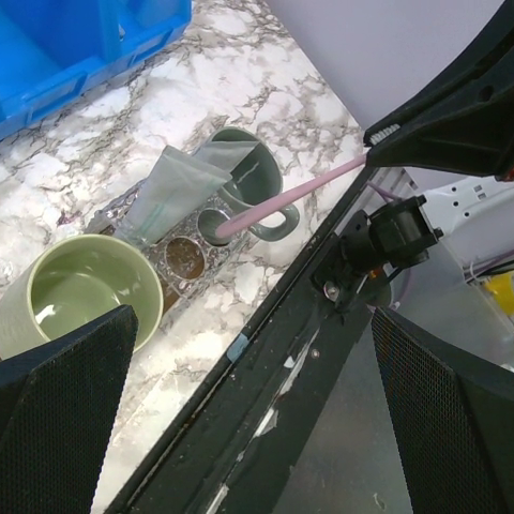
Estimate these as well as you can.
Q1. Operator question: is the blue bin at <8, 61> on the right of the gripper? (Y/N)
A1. N.

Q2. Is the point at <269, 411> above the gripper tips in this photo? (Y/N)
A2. N.

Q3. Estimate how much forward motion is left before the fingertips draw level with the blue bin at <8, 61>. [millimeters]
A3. Around 341 millimeters.

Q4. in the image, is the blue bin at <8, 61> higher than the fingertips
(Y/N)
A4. Y.

